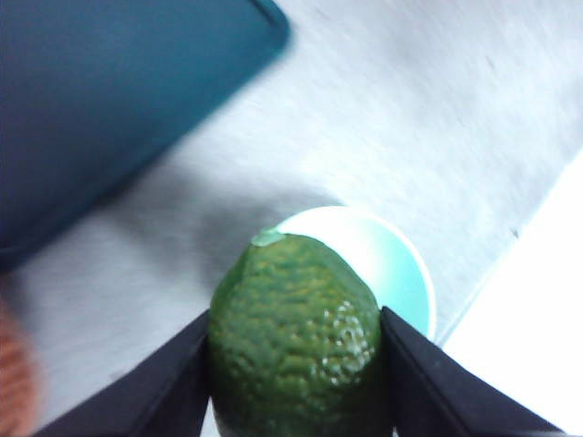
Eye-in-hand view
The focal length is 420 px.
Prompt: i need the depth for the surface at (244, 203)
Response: 0.292 m

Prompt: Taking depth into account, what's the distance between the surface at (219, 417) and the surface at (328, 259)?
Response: 0.046 m

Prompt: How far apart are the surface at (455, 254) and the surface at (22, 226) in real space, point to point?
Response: 0.300 m

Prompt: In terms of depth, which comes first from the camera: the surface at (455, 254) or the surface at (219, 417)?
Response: the surface at (219, 417)

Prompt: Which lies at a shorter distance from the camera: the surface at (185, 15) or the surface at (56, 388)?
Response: the surface at (56, 388)

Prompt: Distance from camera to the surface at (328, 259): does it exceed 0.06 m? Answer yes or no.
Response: yes

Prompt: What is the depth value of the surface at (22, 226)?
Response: 0.250 m

